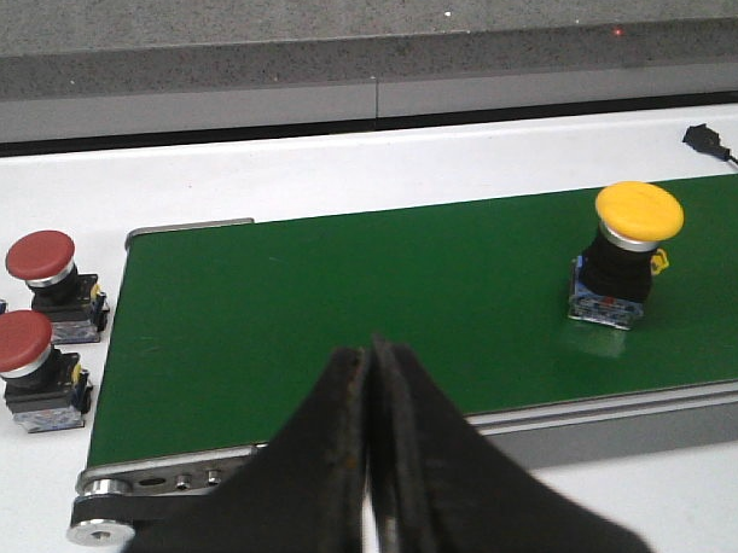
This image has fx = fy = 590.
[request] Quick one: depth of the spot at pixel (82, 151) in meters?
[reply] 0.535 m.
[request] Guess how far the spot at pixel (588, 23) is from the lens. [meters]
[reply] 0.496 m.
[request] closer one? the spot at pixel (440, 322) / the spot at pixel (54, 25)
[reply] The spot at pixel (440, 322).
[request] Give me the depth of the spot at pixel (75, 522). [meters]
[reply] 0.254 m.
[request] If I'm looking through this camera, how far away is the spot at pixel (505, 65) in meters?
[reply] 0.519 m.
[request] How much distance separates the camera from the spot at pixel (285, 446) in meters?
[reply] 0.075 m.
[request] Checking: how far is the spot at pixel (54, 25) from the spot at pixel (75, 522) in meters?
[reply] 0.419 m.
